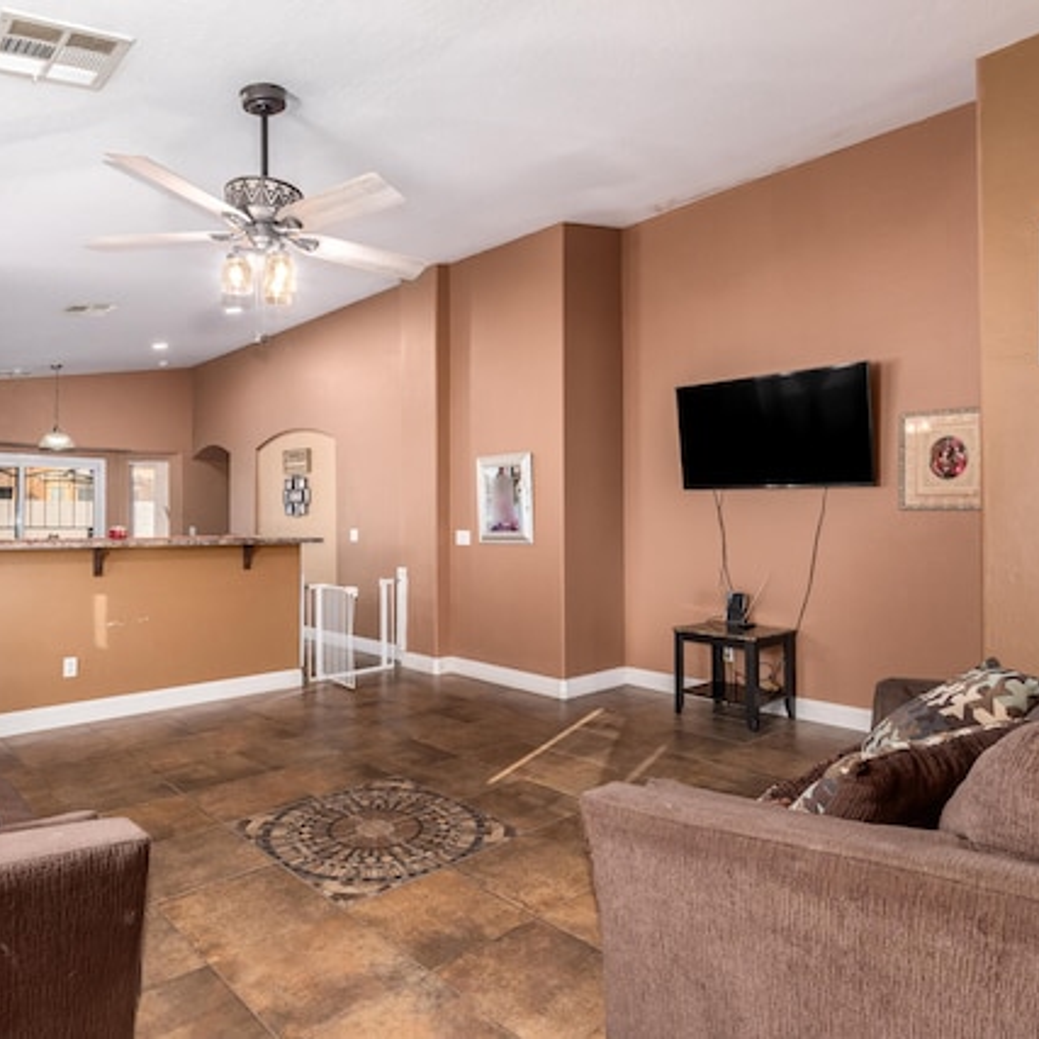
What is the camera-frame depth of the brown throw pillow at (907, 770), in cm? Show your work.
Opposite edges: (792, 806), (1018, 724)
Actual size across the view ~ 37.9 cm
Size in the image = sqrt((1018 - 792)**2 + (806 - 724)**2) = 240 px
Focal length ~ 800 px
Depth = focal length * actual size / size in the image = 800 * 37.9 / 240 = 126.3 cm
